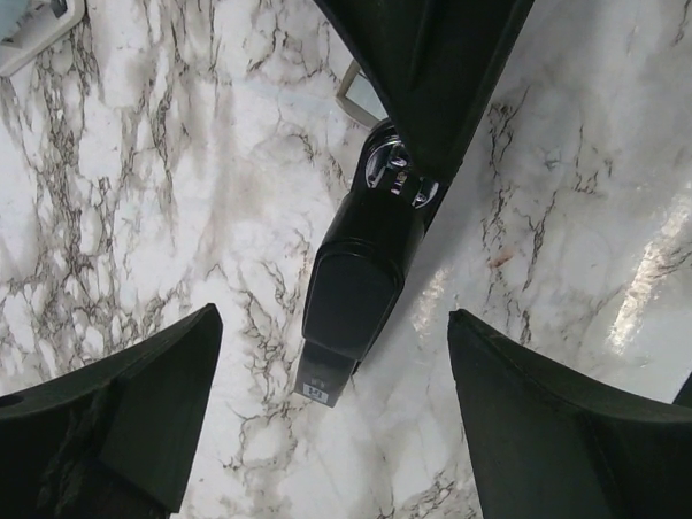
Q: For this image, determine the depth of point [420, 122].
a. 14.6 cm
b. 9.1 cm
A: a
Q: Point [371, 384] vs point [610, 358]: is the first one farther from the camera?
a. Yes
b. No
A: a
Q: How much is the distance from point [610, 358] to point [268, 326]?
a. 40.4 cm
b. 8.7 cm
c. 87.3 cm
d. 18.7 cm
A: d
